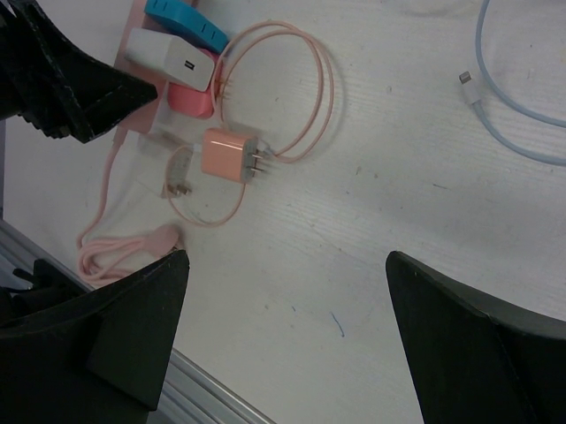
camera frame is x right, y up, z backward. where is the white adapter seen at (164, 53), in centimetres?
(-10.2, 13.3, -27.9)
Estimate the camera-relative 3D coordinates of the pink charger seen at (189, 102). Units: centimetres. Axes: x right, y up, z backward.
(-10.0, 11.5, -34.6)
